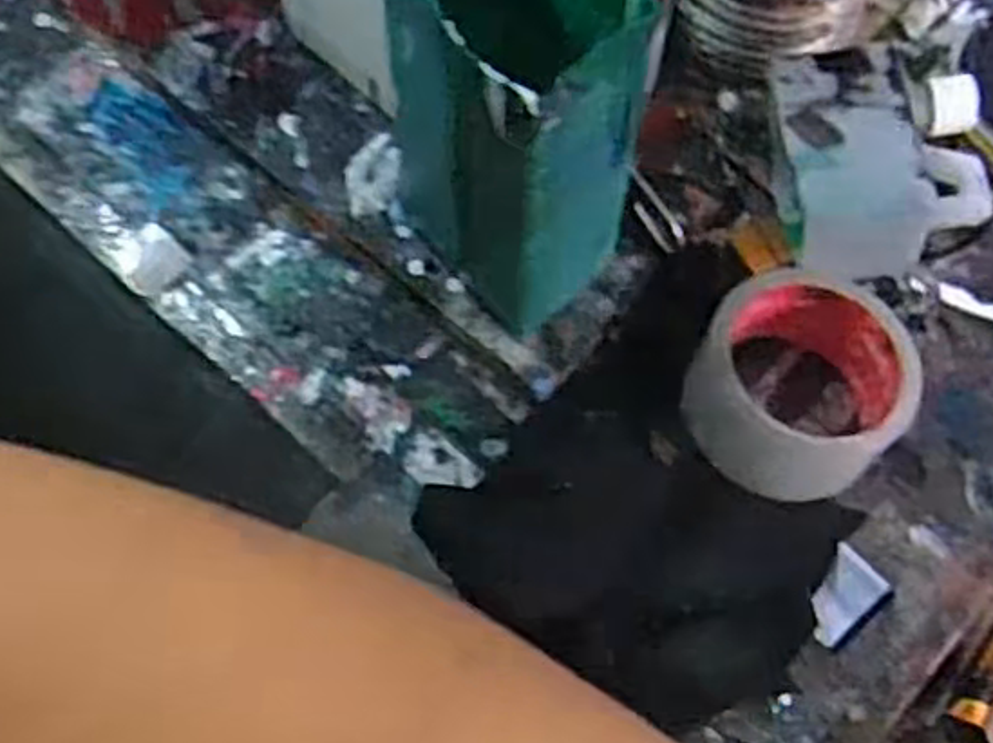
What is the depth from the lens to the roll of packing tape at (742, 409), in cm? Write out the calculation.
Edge pixels: (681, 386), (922, 385)
Physical size parallel to the image plane ≈ 10.7 cm
Size in pixels = √((922 − 681)² + (386 − 385)²) = 241 px
Focal length ≈ 1140 px
Distance = focal length × physical size / size in pixels = 1140 × 10.7 / 241 = 50.6 cm
